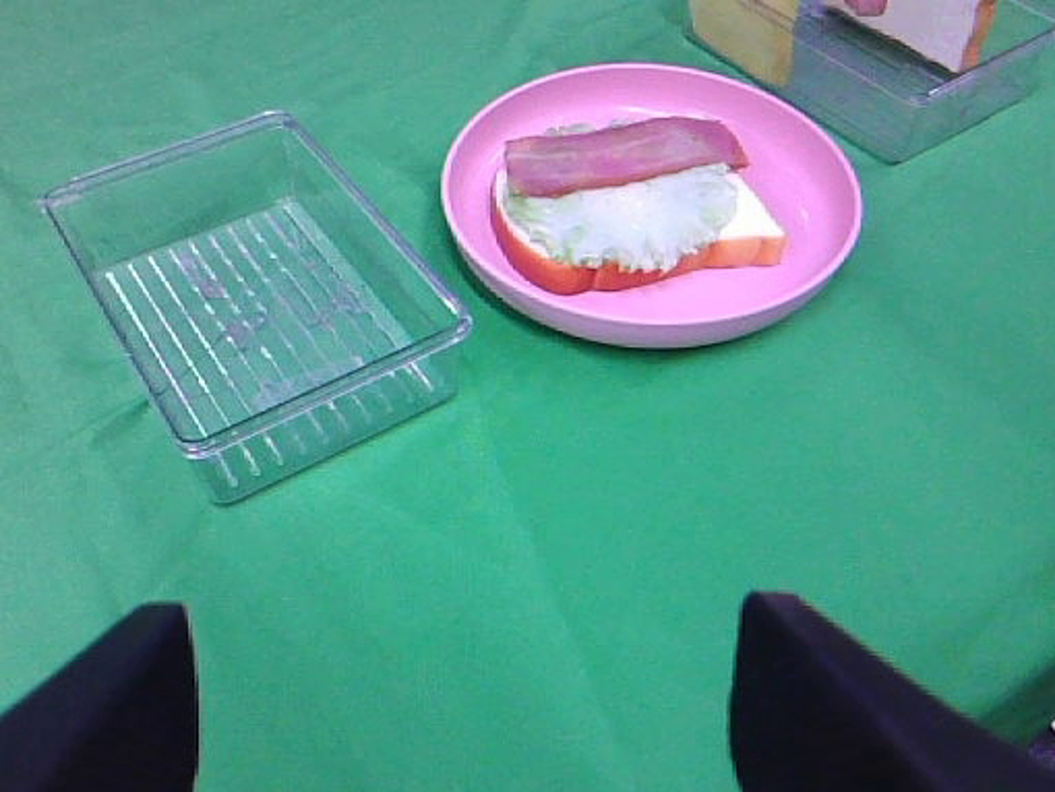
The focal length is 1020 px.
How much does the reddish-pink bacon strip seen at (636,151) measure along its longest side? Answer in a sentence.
The true length of the reddish-pink bacon strip seen at (636,151), not its pixel size, is 12.3 cm.

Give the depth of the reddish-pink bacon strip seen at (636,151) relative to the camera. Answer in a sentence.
Seen from the camera, the reddish-pink bacon strip seen at (636,151) lies at a depth of 53.5 cm.

